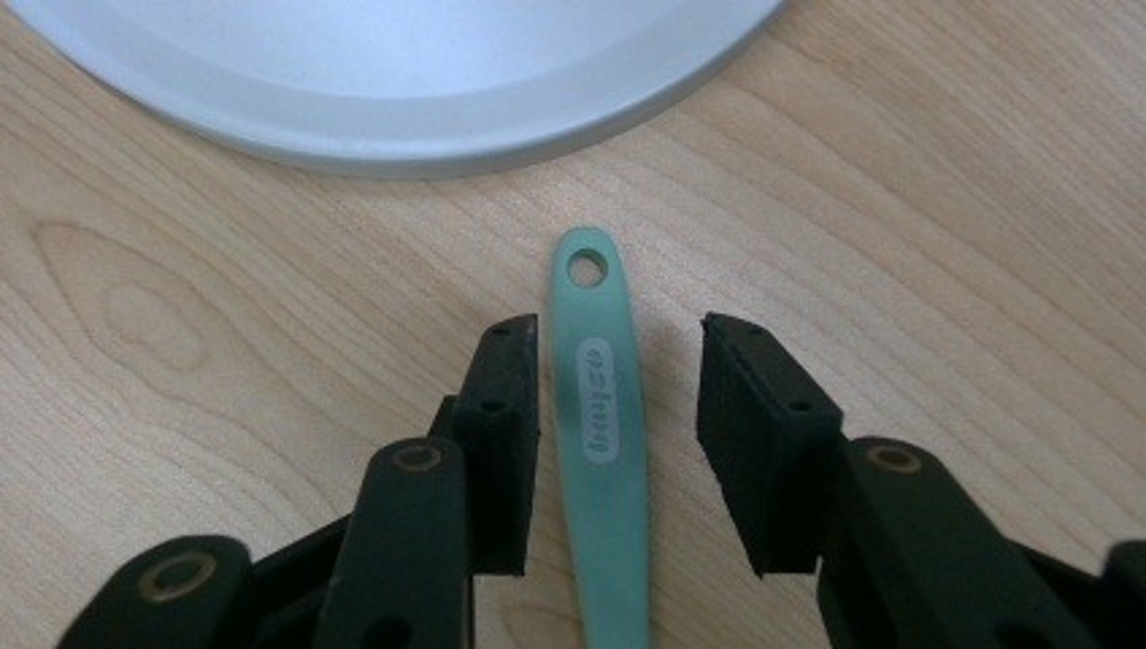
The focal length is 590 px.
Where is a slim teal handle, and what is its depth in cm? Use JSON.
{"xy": [598, 409], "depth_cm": 11.9}
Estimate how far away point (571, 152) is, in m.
0.124
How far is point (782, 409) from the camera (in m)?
0.071
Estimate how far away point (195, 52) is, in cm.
11.3
